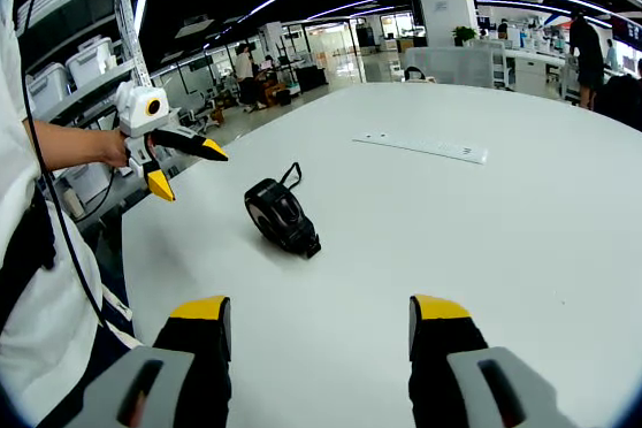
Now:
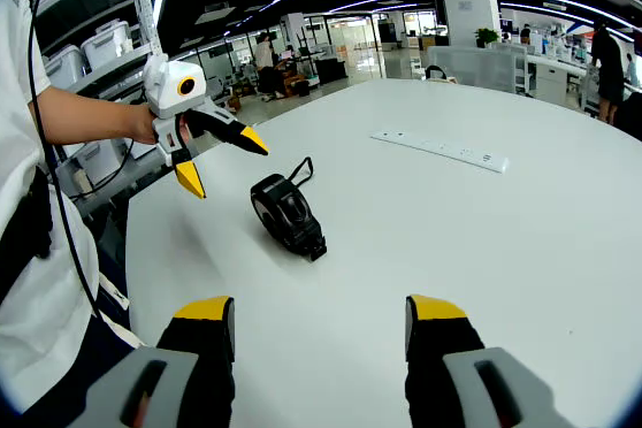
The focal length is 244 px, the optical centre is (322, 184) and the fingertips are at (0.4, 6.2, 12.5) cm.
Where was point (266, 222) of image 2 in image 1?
[261, 225]
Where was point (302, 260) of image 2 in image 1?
[298, 259]
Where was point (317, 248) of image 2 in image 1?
[312, 245]
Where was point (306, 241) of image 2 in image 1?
[301, 239]
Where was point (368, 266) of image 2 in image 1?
[362, 260]
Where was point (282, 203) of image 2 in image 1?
[276, 204]
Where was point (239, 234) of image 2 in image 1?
[235, 239]
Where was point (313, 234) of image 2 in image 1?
[307, 232]
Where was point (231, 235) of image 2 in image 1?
[227, 240]
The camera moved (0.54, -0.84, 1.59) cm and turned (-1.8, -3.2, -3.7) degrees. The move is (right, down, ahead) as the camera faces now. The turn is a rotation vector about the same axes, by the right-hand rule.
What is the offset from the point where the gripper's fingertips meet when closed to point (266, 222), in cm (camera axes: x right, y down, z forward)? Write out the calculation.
In image 1: (261, 225)
Lens distortion: small
Without the rotation = (261, 225) rotated by (1.8, 3.2, 3.7) degrees = (273, 213)
Parallax in y = 213 - 222 = -9 px, too small to triangulate
Estimated depth ≈ 30.6 cm
Right of the camera ≈ -7.2 cm
Down from the camera ≈ 5.0 cm
Offset = (right, down, depth) - fingertips = (-7.2, 5.0, 30.6) - (0.4, 6.2, 12.5) = (-7.6, -1.2, 18.1) cm
If I closed now, would that point be between the fingertips? no
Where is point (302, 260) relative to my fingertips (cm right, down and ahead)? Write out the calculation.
In image 1: (298, 259)
Lens distortion: small
Without the rotation = (298, 259) rotated by (1.8, 3.2, 3.7) degrees = (307, 249)
Parallax in y = 249 - 260 = -11 px
Pixels from centre = 249 - 184 = 65 px
Depth = (focal length * move down - pixels from centre * move ahead) / parallax = (244 * (-0.84) - 65 * 1.59) / (-11) = (-204.96 - 103.35) / (-11) = -308.31 / (-11) = 28.0 cm
Right of the camera ≈ -2.4 cm
Down from the camera ≈ 9.1 cm
Offset = (right, down, depth) - fingertips = (-2.4, 9.1, 28.0) - (0.4, 6.2, 12.5) = (-2.8, 2.9, 15.5) cm
If I closed now, would that point be between the fingertips? no
